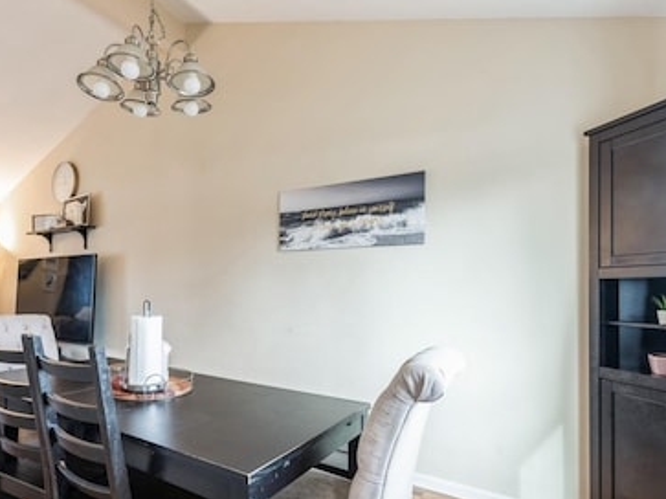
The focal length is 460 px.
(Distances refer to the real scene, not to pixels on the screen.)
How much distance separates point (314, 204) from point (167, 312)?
5.22 feet

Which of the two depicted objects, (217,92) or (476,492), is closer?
(476,492)

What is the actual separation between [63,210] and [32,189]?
98cm

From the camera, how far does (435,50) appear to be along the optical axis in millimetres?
2820

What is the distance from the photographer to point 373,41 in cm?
297

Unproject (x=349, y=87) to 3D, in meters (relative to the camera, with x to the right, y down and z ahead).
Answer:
(0.05, -0.97, 3.02)

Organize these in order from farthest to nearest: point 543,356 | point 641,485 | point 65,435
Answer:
point 543,356 > point 641,485 > point 65,435

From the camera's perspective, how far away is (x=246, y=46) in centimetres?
341

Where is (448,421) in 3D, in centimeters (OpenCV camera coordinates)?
(61, 97, 260)

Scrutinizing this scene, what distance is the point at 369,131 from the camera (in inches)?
116

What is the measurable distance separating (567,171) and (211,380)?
6.41 ft

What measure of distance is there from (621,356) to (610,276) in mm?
390

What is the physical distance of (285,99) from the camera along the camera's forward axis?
3233 mm

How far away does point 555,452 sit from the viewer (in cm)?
239

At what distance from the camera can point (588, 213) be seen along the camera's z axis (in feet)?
7.92

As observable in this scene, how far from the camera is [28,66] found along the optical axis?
11.6 feet

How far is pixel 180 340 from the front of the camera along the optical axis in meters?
3.49

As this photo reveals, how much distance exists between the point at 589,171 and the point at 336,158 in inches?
51.3

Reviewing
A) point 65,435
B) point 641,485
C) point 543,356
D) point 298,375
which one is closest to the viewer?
point 65,435

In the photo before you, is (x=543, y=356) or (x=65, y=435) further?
(x=543, y=356)

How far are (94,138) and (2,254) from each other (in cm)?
238

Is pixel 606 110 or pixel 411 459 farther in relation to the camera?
pixel 606 110

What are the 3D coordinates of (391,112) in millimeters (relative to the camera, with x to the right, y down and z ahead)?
(292, -770, 2894)
